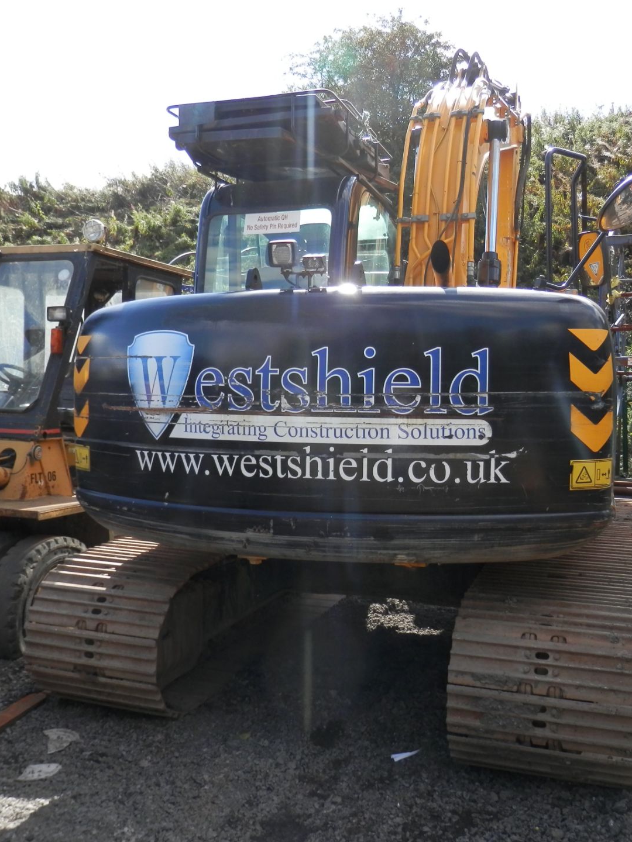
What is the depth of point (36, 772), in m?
3.285
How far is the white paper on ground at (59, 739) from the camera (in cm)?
355.2
